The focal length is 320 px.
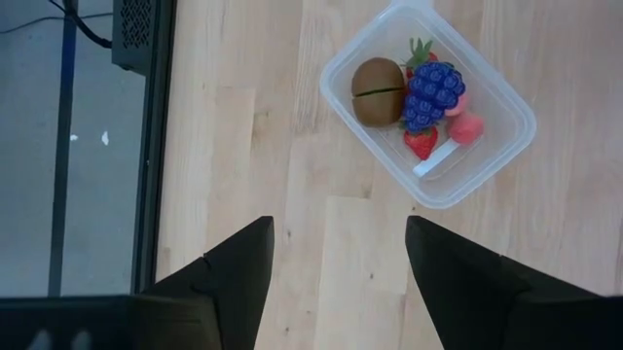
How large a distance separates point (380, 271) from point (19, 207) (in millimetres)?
1843

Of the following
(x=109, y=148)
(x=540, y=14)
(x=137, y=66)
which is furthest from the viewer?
(x=109, y=148)

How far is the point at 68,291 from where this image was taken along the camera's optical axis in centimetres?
142.8

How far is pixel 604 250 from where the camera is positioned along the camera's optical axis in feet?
0.972

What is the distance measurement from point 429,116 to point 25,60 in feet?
6.232

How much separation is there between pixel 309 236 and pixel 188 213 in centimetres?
15.1

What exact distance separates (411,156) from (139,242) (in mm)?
330

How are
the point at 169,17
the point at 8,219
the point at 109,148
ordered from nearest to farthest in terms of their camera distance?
the point at 169,17 → the point at 109,148 → the point at 8,219

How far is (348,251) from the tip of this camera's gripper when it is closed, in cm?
24.4

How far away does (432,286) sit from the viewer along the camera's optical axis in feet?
0.287

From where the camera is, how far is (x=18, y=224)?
147.3 centimetres

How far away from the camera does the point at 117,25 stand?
0.709 m

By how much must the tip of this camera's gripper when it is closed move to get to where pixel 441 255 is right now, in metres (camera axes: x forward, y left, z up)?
(-0.028, -0.023, -0.001)

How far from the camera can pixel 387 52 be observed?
308 millimetres

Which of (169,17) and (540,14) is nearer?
(540,14)

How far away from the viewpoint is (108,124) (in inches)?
53.32

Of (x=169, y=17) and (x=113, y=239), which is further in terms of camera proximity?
(x=113, y=239)

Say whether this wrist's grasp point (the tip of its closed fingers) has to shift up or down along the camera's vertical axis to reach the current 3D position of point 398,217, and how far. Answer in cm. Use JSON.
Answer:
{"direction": "down", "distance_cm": 2.3}

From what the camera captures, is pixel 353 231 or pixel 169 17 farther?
pixel 169 17

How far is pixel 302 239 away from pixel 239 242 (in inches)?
10.89

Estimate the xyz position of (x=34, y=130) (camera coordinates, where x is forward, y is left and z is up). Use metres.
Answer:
(1.437, 1.290, 0.218)

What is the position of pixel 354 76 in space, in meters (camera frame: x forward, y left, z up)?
(0.305, -0.039, 0.098)

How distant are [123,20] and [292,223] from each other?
2.210 ft

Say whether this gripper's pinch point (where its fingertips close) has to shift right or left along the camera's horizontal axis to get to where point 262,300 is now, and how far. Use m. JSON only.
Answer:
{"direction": "left", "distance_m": 0.025}

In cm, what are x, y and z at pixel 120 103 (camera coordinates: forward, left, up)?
(133.9, 83.1, 31.9)

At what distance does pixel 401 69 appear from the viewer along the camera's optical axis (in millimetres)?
306

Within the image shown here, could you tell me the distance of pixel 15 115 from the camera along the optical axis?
1.455m
